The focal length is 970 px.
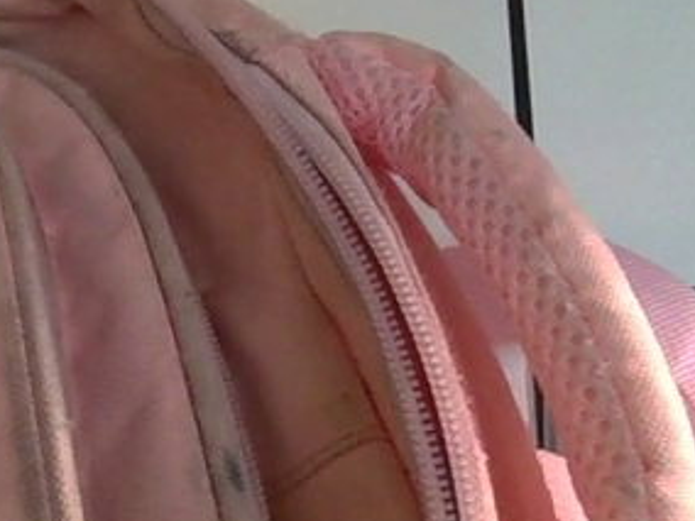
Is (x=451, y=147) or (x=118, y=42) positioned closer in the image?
(x=451, y=147)

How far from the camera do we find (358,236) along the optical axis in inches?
5.63

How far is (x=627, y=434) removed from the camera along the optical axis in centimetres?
13.7

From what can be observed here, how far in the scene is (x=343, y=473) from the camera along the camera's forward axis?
14.8 cm

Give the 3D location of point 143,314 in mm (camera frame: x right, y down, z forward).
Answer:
(-35, 9, 163)

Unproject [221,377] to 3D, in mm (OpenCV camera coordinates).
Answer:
(-21, 19, 159)

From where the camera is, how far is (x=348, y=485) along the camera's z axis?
147 millimetres

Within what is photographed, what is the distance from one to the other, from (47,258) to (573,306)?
3.50 inches

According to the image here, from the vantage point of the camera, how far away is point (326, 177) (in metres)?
0.148

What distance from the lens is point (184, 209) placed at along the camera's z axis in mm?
175

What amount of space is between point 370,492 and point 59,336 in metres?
0.060

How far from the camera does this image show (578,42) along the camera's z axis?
10.01 inches

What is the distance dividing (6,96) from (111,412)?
0.233 ft

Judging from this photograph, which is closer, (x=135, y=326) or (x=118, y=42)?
(x=135, y=326)

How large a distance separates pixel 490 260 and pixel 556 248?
0.011 m

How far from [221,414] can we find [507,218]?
0.178ft

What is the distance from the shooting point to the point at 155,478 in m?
0.152

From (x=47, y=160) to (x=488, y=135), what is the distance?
0.081 metres

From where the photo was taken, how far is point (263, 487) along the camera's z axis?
15.5 cm

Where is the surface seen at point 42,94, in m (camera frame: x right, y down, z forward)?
(-0.060, -0.033, 0.186)
